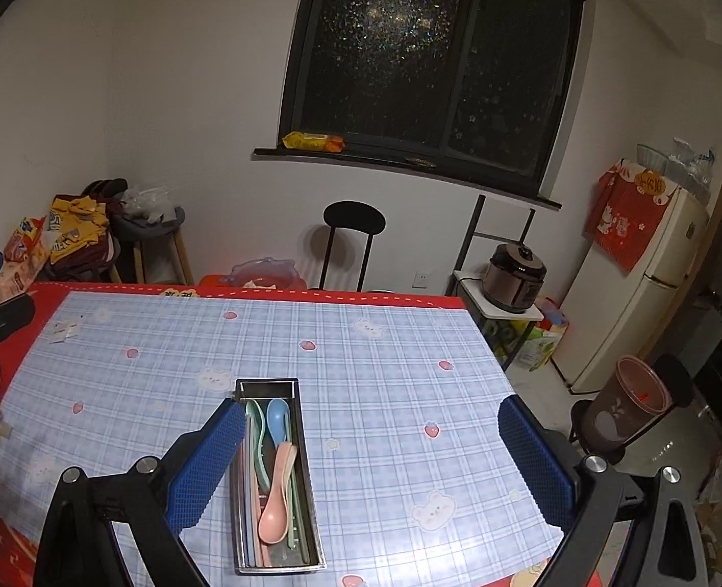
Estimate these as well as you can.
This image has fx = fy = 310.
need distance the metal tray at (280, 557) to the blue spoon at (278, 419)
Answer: 20.4 cm
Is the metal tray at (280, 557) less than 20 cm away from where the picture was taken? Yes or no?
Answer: no
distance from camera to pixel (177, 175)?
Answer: 113.3 cm
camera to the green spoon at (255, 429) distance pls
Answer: 40.5 cm
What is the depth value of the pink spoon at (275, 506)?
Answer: 31.2 cm
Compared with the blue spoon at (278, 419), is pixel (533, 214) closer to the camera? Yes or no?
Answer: no
